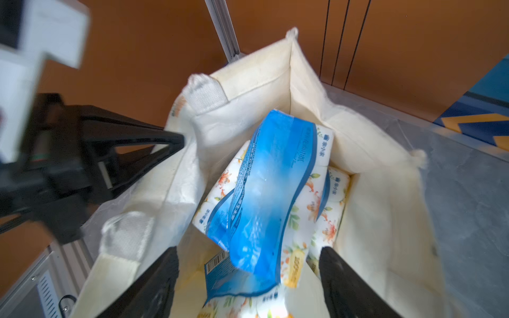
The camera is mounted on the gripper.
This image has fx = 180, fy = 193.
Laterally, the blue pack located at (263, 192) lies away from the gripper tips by 11mm right.
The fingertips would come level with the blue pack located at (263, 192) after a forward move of 65mm.
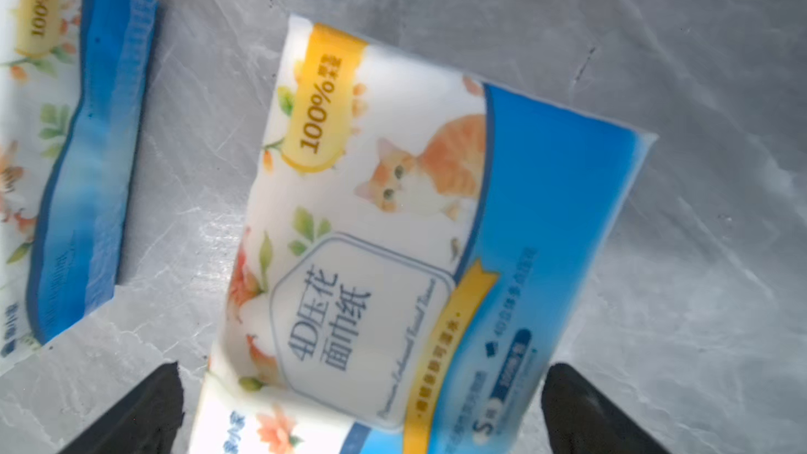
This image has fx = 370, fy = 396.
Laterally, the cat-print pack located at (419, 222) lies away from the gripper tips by 11mm right.
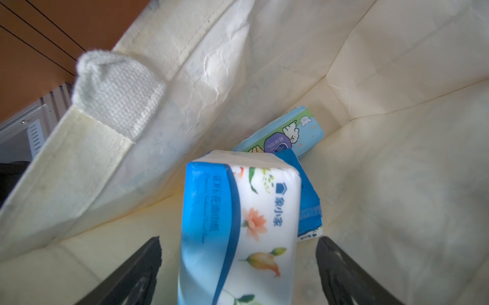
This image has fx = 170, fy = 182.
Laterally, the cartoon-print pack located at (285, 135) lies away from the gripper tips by 71mm right.
